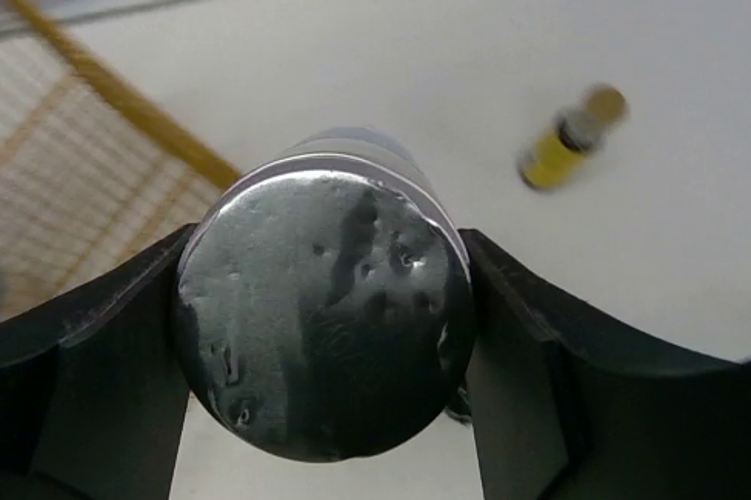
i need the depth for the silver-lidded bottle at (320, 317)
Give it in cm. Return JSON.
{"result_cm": 10.6}
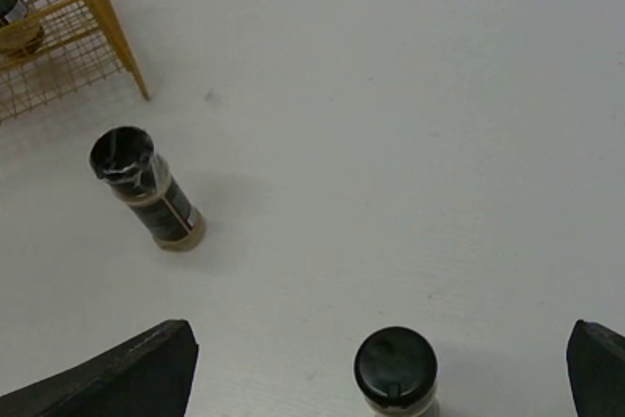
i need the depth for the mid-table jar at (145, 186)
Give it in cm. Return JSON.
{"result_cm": 39.9}
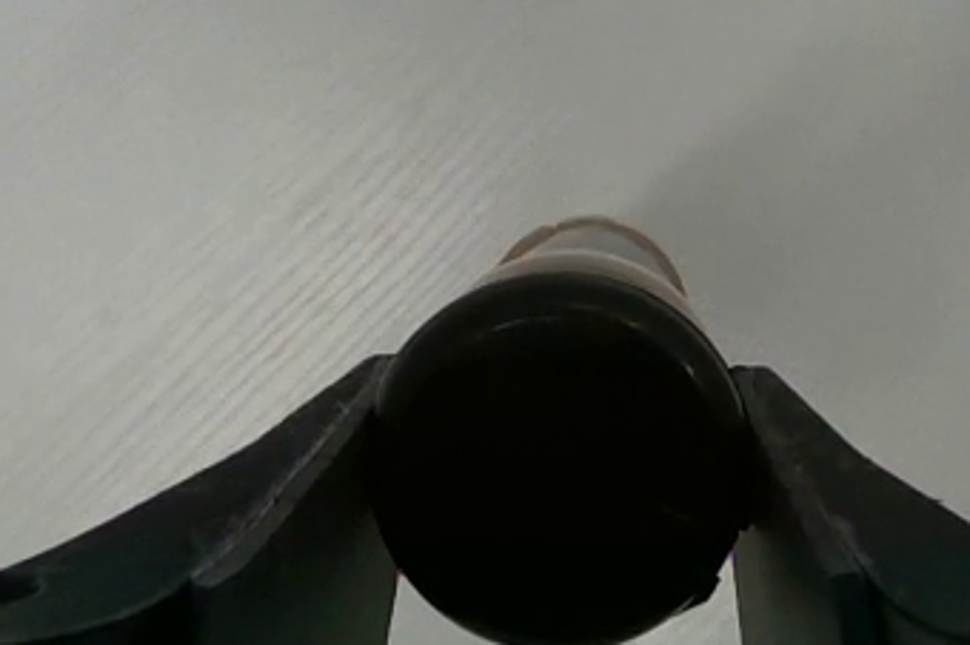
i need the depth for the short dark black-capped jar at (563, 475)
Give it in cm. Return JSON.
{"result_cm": 12.1}
